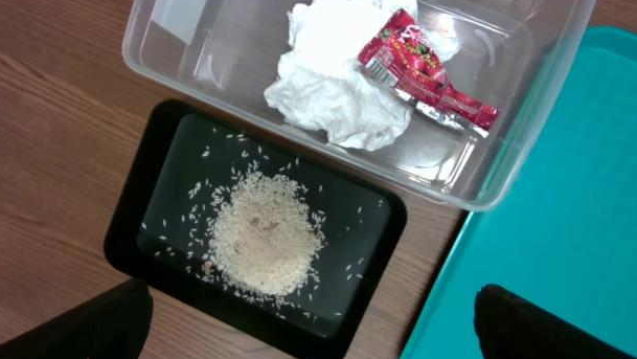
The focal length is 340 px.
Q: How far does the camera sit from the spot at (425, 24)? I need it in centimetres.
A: about 33.6 cm
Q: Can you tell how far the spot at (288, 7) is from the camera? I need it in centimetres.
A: about 35.3 cm
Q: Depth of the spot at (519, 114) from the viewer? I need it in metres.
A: about 0.324 m
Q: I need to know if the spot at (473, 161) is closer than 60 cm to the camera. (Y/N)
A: Y
